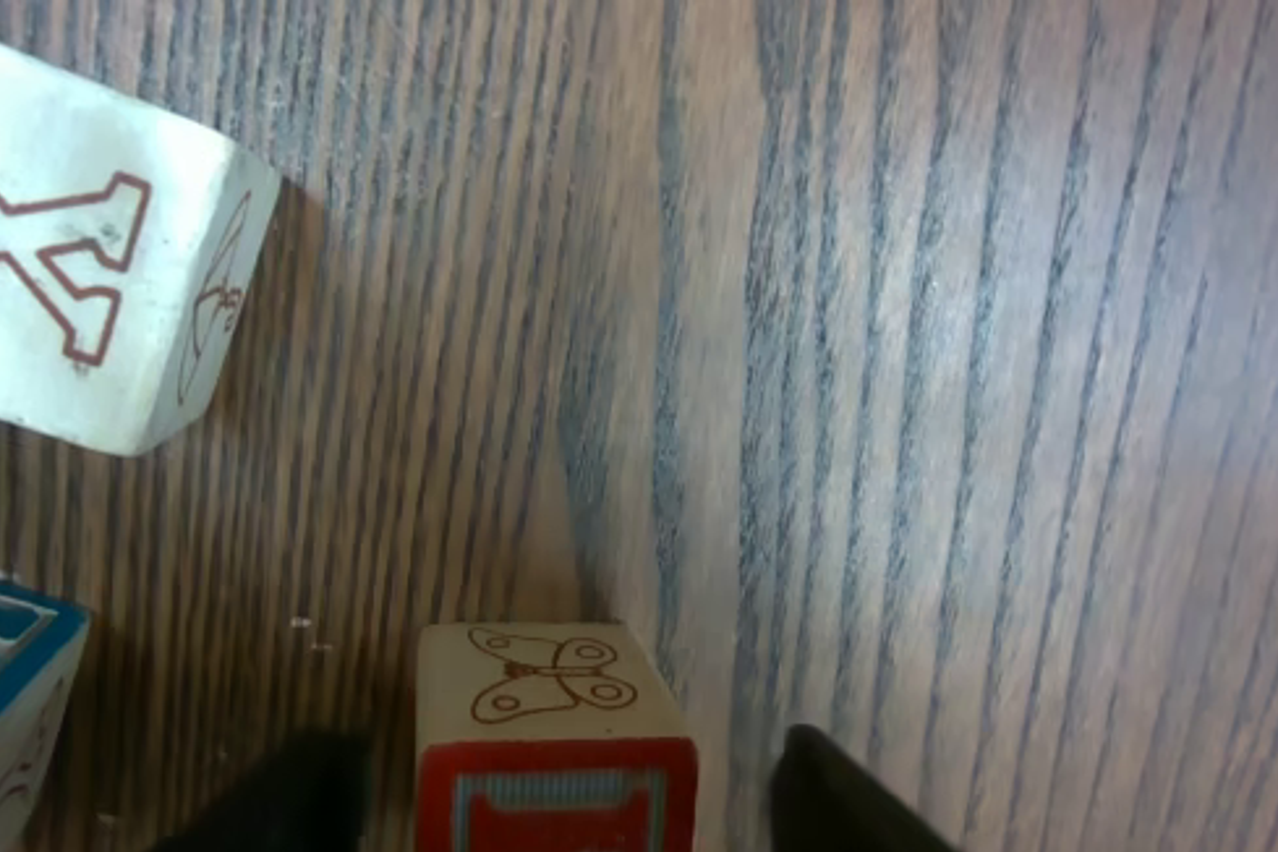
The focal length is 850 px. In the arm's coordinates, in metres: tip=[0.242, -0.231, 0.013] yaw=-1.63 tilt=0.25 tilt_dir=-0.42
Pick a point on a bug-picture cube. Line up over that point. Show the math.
Bug-picture cube: at (552, 740)
Going straight down, the gripper lands at: (527, 771)
Offset right in the image ~ 0.003 m
Offset up in the image ~ 0.008 m
Image right, in the arm's axes = (cos(yaw), sin(yaw)) = (cos(-1.63), sin(-1.63)) = (-0.059, -0.998)
Image up, in the arm's axes = (-sin(yaw), cos(yaw)) = (0.998, -0.059)
Move = offset right * image right + offset up * image up = 0.003 * (-0.059, -0.998) + 0.008 * (0.998, -0.059) = (0.008, -0.003) m
Target = tip + move = (0.242, -0.231) + (0.008, -0.003) = (0.250, -0.234) m
Length of the move = sqrt(0.008**2 + (-0.003)**2) = 0.009 m
Lined up to begin with (within 0.02 m)? 0.009 < 0.02, so yes
